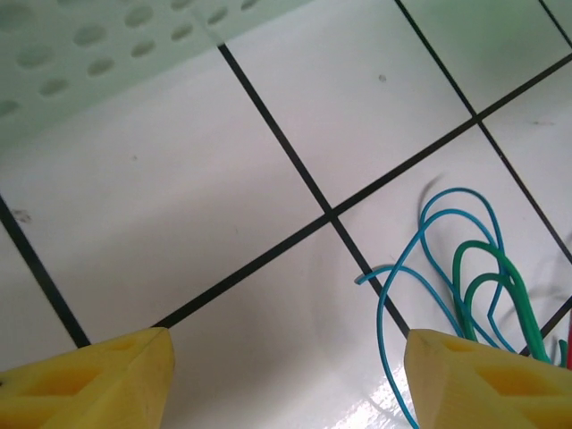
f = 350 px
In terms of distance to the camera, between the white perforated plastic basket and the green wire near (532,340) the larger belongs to the green wire.
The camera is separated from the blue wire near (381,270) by 147 millimeters.
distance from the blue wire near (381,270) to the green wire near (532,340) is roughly 56 millimeters
